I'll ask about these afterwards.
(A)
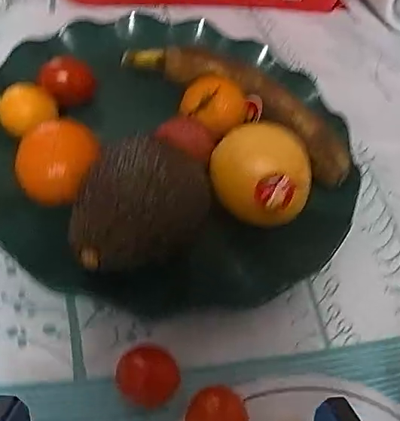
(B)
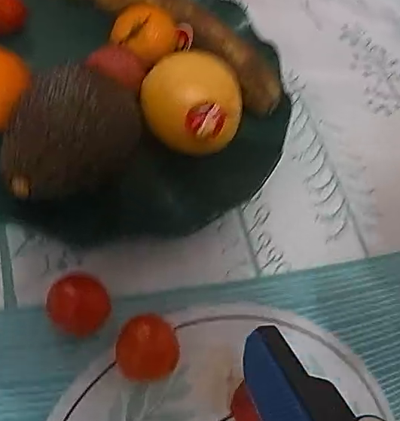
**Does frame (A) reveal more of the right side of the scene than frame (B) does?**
no

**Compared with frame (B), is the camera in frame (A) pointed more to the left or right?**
left

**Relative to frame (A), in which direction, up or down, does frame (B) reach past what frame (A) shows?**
down

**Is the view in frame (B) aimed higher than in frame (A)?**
no

